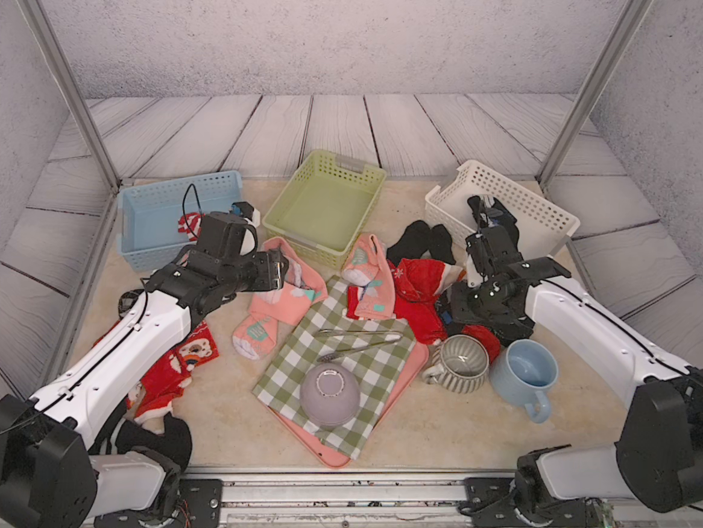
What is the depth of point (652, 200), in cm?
89.5
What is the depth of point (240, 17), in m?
0.941
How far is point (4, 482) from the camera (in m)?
0.419
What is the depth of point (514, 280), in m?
0.615
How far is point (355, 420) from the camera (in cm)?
82.6
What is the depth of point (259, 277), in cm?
73.2
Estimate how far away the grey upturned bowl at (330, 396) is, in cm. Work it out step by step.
Opposite edges: (308, 373), (353, 418)
True span ≈ 11.0 cm
Span in the image = √((353 - 308)² + (418 - 373)²) = 64 px
Focal length ≈ 460 px
Depth = focal length · true span / span in the image = 460 · 11.0 / 64 = 79.1 cm
